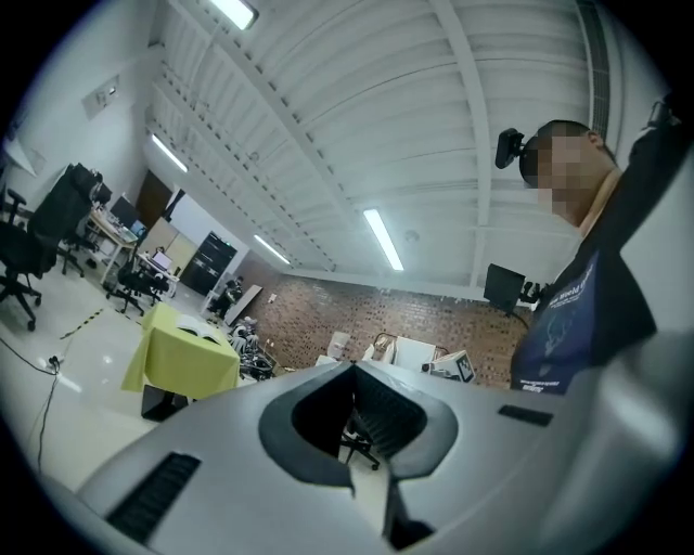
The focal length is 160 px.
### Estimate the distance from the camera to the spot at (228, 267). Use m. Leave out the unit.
8.02

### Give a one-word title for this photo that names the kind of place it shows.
Workspace

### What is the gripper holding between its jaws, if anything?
Nothing

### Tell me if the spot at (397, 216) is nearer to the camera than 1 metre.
nope

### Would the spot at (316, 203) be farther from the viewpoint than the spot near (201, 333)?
yep

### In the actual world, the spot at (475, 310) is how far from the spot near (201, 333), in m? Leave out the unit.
3.21

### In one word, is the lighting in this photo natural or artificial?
Artificial

